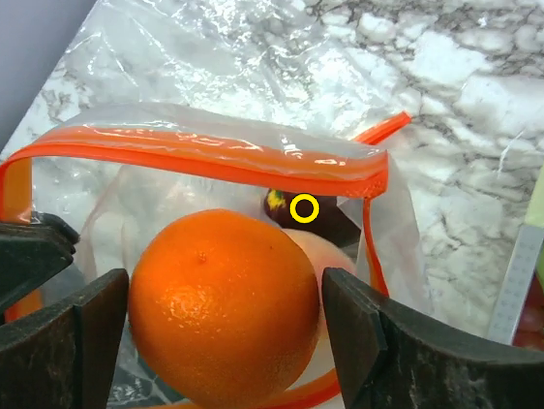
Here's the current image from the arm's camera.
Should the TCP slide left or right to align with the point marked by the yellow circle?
right
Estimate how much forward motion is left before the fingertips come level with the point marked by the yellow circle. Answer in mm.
95
